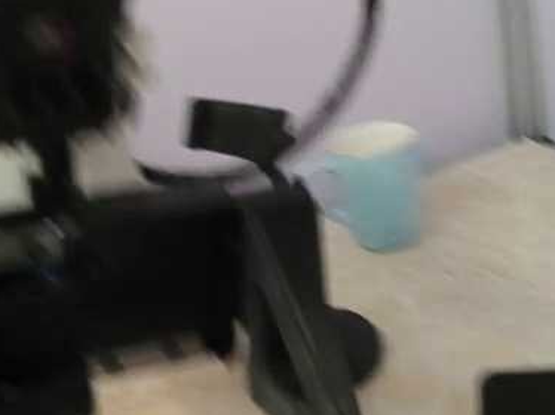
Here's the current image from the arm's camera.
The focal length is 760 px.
Tell me the distance from the camera to point column 110, row 319. (Unit: centimeters) Just the number.
21.2

Tell me the distance from the camera to point column 322, row 67. (Unit: centimeters) Just the number.
85.6

Tell me the distance from the camera to point column 407, row 150. (Unit: centimeters) Just the number.
70.6

